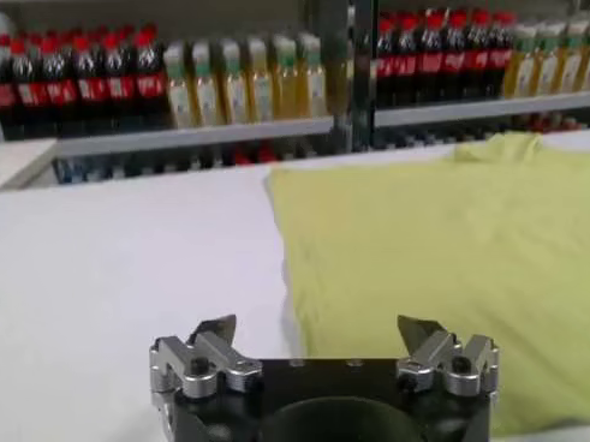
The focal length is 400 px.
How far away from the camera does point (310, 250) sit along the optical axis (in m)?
0.358

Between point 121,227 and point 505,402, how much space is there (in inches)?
14.06

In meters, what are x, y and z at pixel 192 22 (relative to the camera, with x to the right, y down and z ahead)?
(-0.257, -0.501, 0.990)

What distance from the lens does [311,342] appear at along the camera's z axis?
27.3 centimetres

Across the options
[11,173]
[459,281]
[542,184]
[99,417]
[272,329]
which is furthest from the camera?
[11,173]

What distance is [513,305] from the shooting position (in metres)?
0.295

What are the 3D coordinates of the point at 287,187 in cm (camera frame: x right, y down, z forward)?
(-0.8, -3.8, 45.7)

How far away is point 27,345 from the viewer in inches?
10.74

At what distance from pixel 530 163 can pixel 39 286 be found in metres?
0.552

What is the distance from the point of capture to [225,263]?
34.5 centimetres

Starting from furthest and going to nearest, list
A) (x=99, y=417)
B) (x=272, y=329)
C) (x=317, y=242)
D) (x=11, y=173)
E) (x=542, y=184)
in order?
(x=11, y=173) > (x=542, y=184) > (x=317, y=242) > (x=272, y=329) > (x=99, y=417)

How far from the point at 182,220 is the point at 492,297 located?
0.293m

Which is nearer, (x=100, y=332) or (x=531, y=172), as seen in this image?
(x=100, y=332)

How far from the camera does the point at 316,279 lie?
1.075 feet

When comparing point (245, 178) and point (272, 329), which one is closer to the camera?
point (272, 329)

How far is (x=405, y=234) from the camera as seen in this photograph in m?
0.374

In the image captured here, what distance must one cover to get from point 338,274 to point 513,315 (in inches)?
5.29

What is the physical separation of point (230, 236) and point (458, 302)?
209 mm

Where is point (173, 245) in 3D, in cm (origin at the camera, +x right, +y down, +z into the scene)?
(-11.4, 2.3, 36.9)

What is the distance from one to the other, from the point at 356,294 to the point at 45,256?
0.284m

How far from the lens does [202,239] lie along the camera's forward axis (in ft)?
1.231

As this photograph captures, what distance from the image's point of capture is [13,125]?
0.805 metres

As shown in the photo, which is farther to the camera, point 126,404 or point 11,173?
point 11,173
